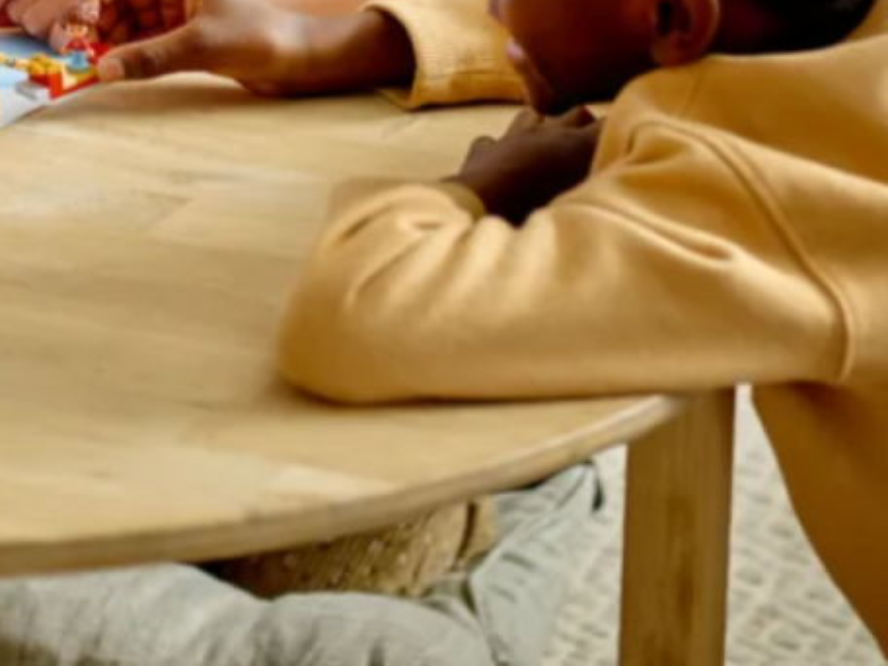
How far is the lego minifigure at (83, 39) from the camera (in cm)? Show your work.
Edges: (88, 3), (88, 69)
Actual span: about 3.1 cm
Span in the image = 69 - 3 = 66 px
Focal length: about 5530 px
Depth = focal length * actual span / span in the image = 5530 * 3.1 / 66 = 259.7 cm
